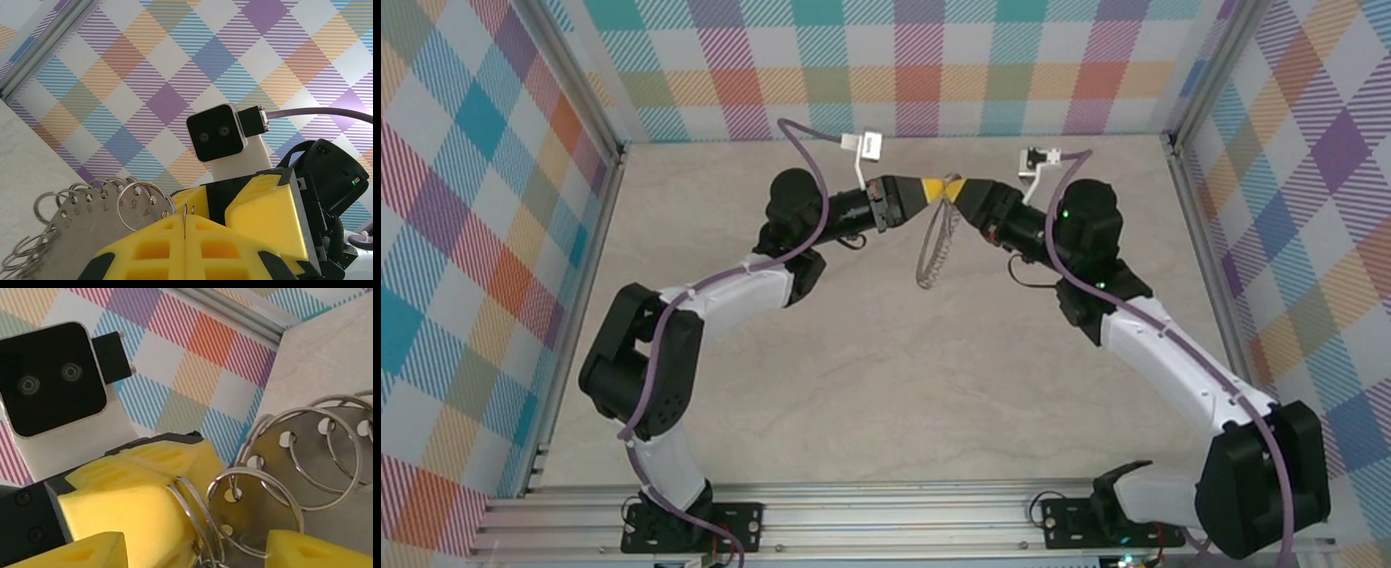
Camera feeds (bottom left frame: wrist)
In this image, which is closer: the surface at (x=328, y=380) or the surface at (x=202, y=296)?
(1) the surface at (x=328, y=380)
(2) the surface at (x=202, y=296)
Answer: 1
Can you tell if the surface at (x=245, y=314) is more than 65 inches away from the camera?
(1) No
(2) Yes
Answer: 1
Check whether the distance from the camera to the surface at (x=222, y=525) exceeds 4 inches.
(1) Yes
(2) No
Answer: 1
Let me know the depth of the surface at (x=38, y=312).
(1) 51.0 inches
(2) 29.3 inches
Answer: 2
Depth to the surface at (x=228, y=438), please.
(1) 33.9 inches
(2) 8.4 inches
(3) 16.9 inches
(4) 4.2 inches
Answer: 1
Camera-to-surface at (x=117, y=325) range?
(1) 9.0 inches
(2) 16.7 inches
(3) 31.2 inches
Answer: 3
